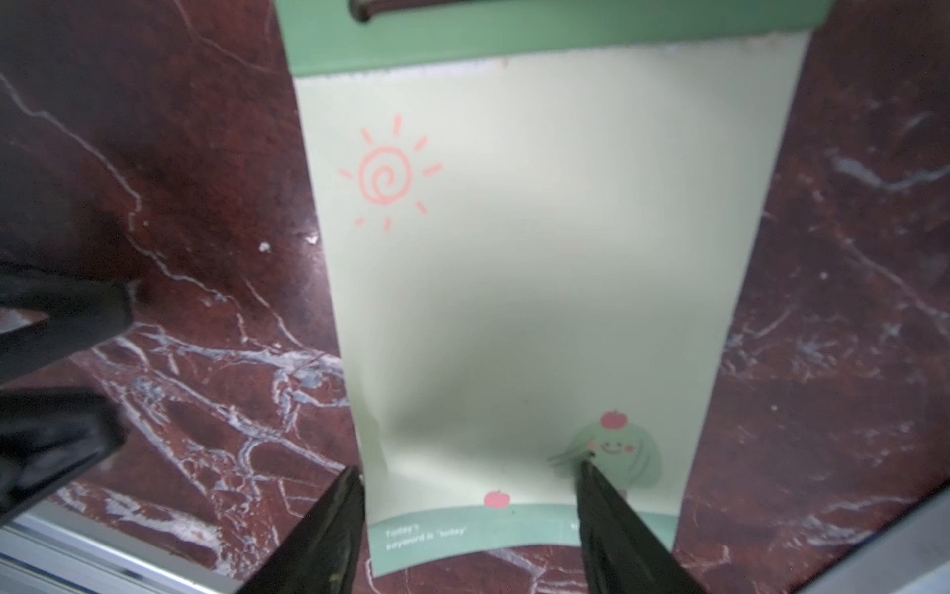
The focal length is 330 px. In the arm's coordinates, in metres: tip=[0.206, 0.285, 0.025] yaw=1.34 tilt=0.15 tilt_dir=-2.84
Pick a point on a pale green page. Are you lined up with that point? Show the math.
Pale green page: at (539, 194)
Spot straight below the gripper: (469, 475)
Error right in the picture ~ 0.013 m
Error up in the picture ~ 0.074 m
Picture right, in the arm's axes = (cos(yaw), sin(yaw)) = (cos(1.34), sin(1.34)) = (0.229, 0.973)
Picture up, in the arm's axes = (-sin(yaw), cos(yaw)) = (-0.973, 0.229)
Move = error right * picture right + error up * picture up = 0.013 * (0.229, 0.973) + 0.074 * (-0.973, 0.229) = (-0.069, 0.030) m
New position = tip + move = (0.206, 0.285) + (-0.069, 0.030) = (0.137, 0.315) m
Length of the move = sqrt((-0.069)**2 + 0.030**2) = 0.075 m
Lined up (within 0.02 m)? 0.075 >= 0.02, so no
